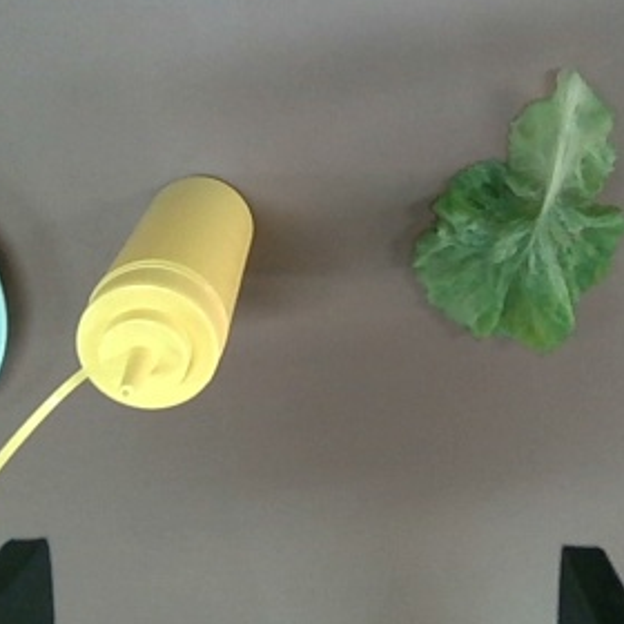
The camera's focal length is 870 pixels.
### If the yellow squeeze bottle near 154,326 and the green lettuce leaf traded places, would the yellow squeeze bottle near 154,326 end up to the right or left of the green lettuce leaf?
right

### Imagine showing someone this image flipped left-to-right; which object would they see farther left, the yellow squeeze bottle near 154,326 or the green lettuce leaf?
the green lettuce leaf

